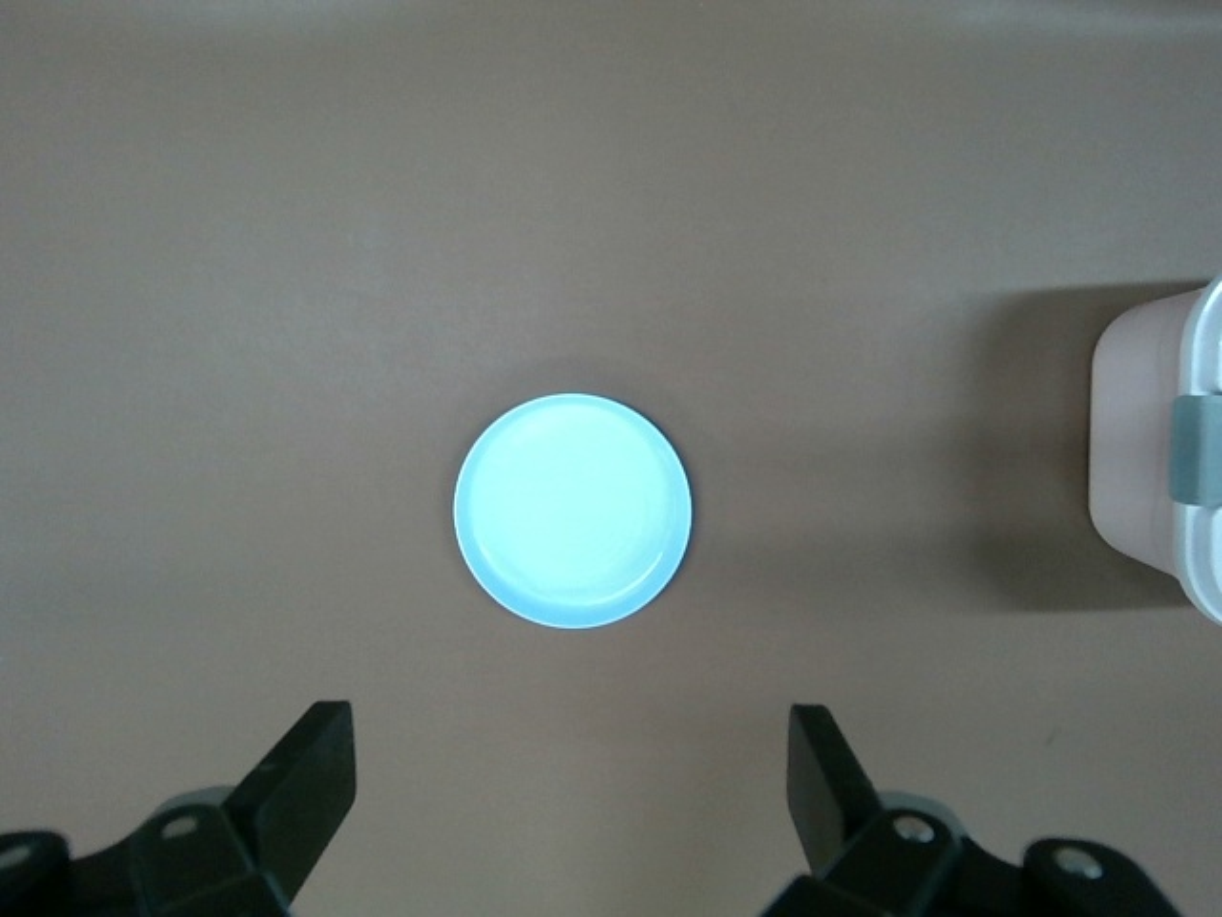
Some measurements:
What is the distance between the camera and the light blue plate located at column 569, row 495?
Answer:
23.3 inches
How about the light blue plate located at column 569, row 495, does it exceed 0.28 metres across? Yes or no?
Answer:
no
